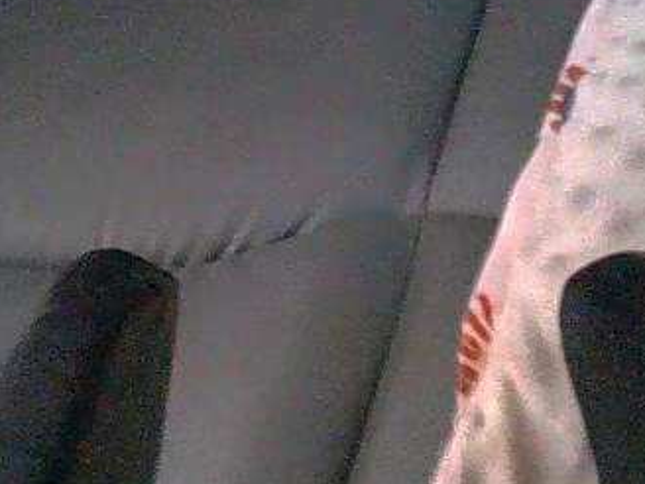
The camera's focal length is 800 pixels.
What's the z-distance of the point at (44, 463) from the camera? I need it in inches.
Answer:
2.4 in
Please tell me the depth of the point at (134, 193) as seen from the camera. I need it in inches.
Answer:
16.1 in
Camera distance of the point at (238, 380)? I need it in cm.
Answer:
29.2 cm
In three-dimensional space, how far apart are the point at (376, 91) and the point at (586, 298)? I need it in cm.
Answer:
33.8 cm
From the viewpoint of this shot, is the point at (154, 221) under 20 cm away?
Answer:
No
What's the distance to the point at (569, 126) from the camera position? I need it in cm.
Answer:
22.7 cm
